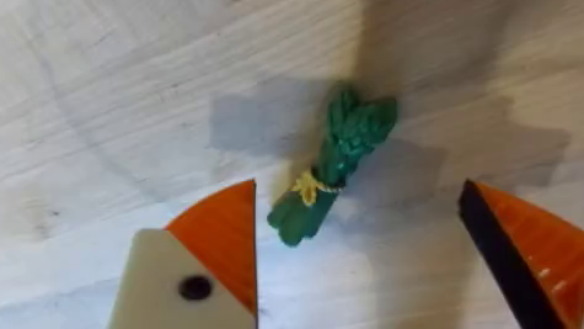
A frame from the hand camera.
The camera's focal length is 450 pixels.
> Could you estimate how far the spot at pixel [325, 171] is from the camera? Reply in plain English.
The distance from the camera to the spot at pixel [325, 171] is 238 millimetres.
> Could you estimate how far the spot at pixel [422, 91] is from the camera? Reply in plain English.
The distance from the camera to the spot at pixel [422, 91] is 237 millimetres.
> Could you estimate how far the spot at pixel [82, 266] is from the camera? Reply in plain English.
The distance from the camera to the spot at pixel [82, 266] is 314 millimetres.
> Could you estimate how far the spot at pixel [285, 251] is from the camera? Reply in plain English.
The distance from the camera to the spot at pixel [285, 251] is 292 millimetres.
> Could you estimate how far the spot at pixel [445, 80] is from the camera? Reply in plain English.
The distance from the camera to the spot at pixel [445, 80] is 233 millimetres.
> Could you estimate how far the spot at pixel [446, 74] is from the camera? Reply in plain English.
The distance from the camera to the spot at pixel [446, 74] is 232 millimetres.
